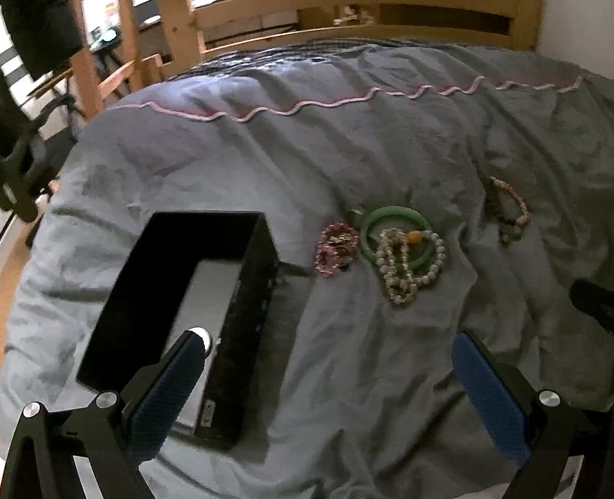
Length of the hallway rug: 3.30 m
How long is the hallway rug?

The hallway rug is 3.30 m long.

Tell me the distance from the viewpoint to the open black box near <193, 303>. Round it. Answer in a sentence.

The camera is 0.28 m from the open black box near <193, 303>.

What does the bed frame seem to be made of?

Light-colored wood

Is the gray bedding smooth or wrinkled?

The gray bedding is wrinkled.

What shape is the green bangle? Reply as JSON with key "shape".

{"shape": "ring"}

